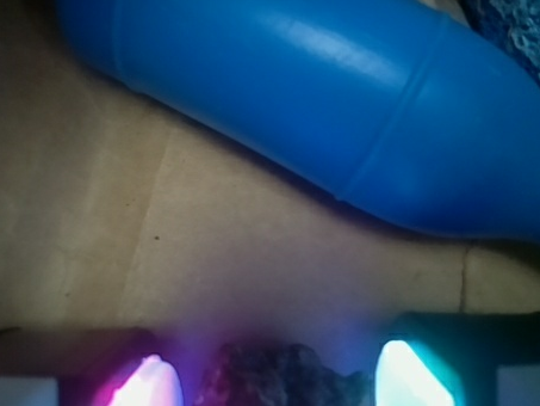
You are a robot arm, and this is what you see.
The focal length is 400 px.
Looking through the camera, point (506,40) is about 3.1 inches away.
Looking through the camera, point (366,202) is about 2.5 inches away.
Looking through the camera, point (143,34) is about 2.3 inches away.
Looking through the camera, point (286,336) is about 2.7 inches away.
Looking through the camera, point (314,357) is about 2.6 inches away.
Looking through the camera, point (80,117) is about 2.8 inches away.
